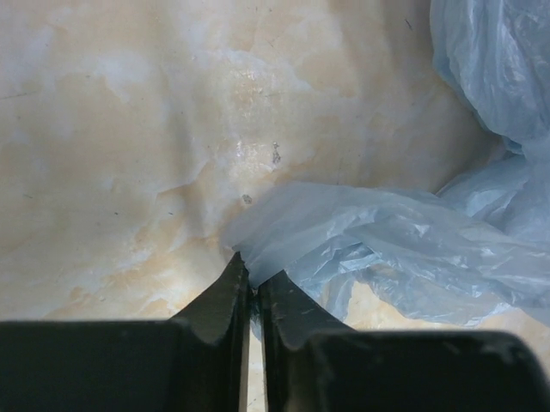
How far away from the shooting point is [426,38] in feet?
0.625

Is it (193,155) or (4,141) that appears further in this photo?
(193,155)

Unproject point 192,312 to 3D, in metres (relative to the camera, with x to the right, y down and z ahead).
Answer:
(-0.018, 0.024, 0.081)

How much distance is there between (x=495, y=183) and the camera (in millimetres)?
197

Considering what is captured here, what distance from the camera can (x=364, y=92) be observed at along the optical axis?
0.609 feet

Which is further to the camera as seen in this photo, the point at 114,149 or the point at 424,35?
the point at 424,35

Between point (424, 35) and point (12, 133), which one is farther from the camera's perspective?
point (424, 35)

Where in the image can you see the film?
(365, 240)

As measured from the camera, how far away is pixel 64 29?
0.124 meters

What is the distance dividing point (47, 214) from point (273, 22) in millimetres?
121

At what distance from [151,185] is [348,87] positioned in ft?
0.339

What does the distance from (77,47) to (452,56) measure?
0.160 meters

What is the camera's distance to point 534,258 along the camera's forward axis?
0.511ft

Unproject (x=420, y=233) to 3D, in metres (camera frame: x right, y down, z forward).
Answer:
(0.059, 0.011, 0.155)

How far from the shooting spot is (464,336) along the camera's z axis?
3.3cm

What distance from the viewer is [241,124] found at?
0.164 m

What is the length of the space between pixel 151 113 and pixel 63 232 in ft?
0.198

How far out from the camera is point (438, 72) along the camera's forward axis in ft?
0.650
